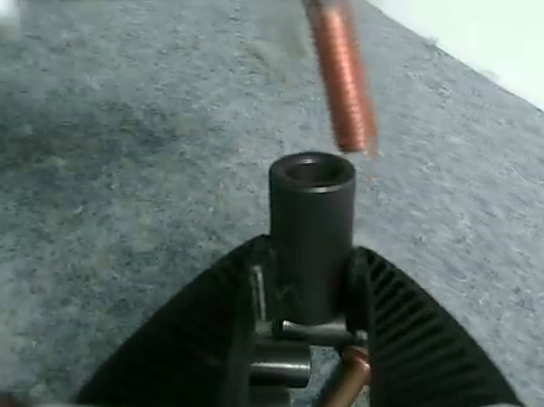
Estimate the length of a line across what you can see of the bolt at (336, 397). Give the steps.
Actual size: about 1.2 cm
Endpoints: (323, 390), (350, 405)
Size in the image = sqrt((350 - 323)^2 + (405 - 390)^2) = 31 px
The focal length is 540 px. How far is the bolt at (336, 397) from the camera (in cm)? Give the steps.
Distance = focal length * actual size / size in the image = 540 * 1.2 / 31 = 20.9 cm
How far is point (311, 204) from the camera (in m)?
0.115
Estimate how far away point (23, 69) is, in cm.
31.3
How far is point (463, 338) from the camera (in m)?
0.094
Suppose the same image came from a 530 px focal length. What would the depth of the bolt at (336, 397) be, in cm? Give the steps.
Distance = focal length * actual size / size in the image = 530 * 1.2 / 31 = 20.5 cm
